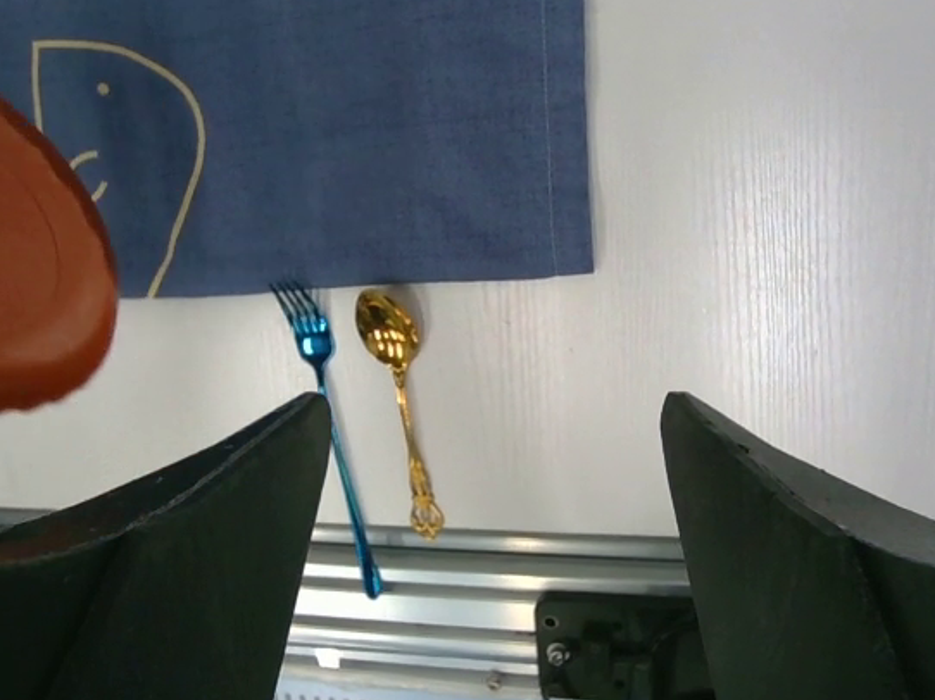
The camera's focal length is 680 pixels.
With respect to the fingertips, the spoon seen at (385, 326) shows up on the left side of the frame.
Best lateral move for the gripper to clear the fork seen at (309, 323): right.
